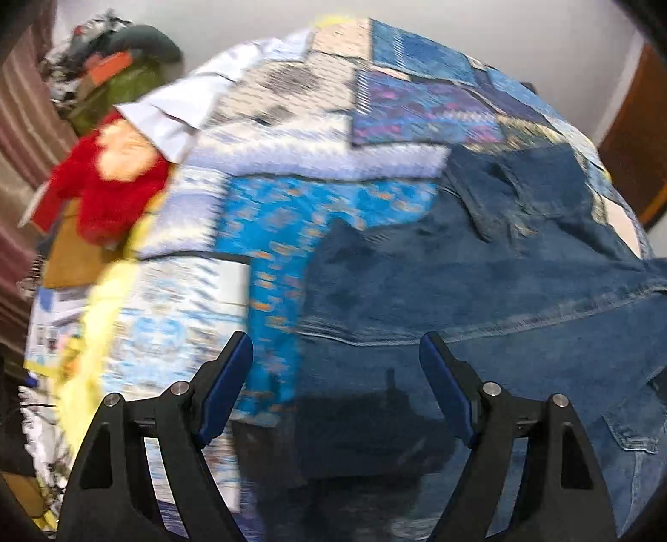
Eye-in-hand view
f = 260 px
- If I'm looking through this camera, how far away is the surface at (377, 395)?
[A] 17.1cm [B] 11.4cm
- A
- If I'm looking through this camera, how far away is the surface at (207, 238)?
[A] 20.3cm [B] 12.4cm
- A
- If I'm looking through this camera, how far away is the surface at (226, 443)?
[A] 17.6cm [B] 32.2cm [C] 58.7cm
- A
- If I'm looking through this camera, how far away is the surface at (179, 169)?
[A] 13.8cm [B] 7.9cm [C] 41.4cm [D] 23.9cm
- D
- If I'm looking through this camera, how far away is the surface at (175, 116)?
[A] 32.6cm [B] 47.0cm
- A
- If I'm looking through this camera, how far away is the surface at (259, 220)?
[A] 11.7cm [B] 24.0cm
- B
